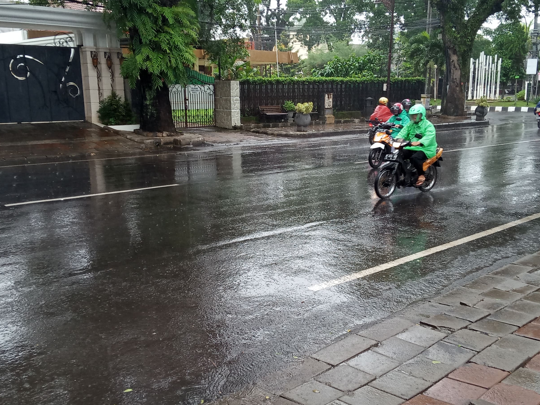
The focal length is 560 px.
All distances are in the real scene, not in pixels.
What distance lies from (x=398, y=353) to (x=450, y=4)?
28034mm

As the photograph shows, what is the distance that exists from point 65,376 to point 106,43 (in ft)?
61.8

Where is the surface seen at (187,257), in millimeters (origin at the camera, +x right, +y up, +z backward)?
(-939, -628, -6408)

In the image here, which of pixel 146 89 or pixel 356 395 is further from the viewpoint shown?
pixel 146 89

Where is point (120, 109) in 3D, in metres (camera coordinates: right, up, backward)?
(-5.40, 3.36, -20.43)

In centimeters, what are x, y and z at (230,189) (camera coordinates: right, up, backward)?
(-74, 25, -1056)

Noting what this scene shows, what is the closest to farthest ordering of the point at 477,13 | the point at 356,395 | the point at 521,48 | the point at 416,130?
the point at 356,395
the point at 416,130
the point at 477,13
the point at 521,48

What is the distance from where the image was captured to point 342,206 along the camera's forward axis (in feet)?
29.9

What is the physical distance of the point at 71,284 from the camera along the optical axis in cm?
559

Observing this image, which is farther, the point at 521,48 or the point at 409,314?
the point at 521,48

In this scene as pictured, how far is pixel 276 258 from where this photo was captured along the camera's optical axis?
21.0ft

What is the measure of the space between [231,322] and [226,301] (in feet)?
1.52

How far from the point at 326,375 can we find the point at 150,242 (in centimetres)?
380

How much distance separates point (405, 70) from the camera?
38438 mm

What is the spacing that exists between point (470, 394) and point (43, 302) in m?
3.70

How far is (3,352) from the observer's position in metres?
4.24

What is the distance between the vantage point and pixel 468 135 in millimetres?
22327

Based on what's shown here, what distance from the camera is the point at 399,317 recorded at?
4.74 meters

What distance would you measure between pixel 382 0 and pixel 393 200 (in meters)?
24.1

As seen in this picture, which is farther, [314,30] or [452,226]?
[314,30]

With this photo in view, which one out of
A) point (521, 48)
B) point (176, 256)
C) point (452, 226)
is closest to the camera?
point (176, 256)

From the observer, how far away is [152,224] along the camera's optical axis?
26.0 feet

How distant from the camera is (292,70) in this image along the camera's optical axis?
42.1 metres
